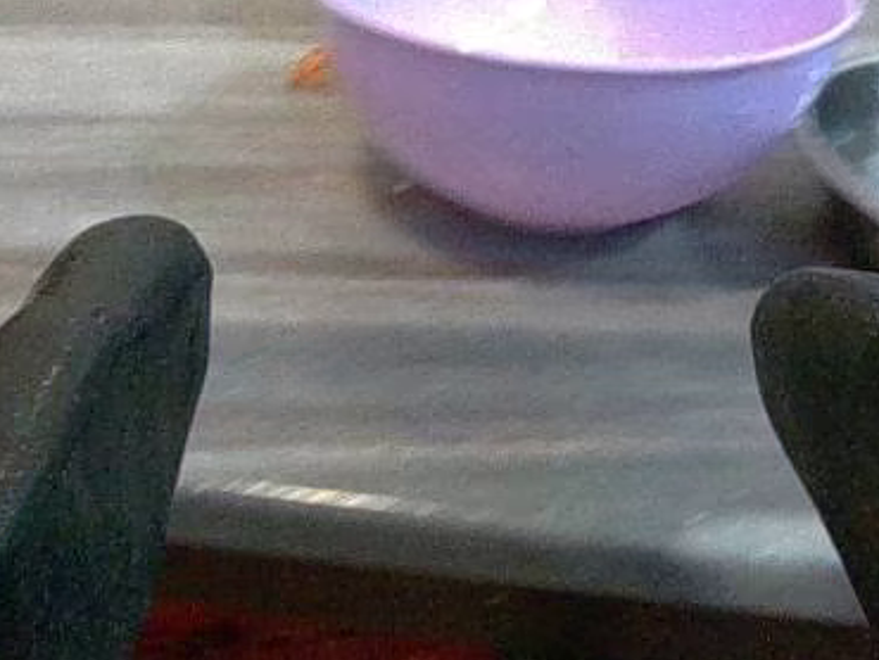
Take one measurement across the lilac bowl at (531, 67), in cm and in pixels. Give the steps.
Actual size ≈ 11.5 cm
Opposite edges: (338, 67), (830, 67)
Size in the image = 830 - 338 = 492 px
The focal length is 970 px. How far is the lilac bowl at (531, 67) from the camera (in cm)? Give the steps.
Depth = focal length · actual size / size in the image = 970 · 11.5 / 492 = 22.7 cm
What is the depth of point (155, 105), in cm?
32.3
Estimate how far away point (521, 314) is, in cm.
22.8
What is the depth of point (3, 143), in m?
0.298
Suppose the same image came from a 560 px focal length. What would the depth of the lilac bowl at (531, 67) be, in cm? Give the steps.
Depth = focal length · actual size / size in the image = 560 · 11.5 / 492 = 13.1 cm
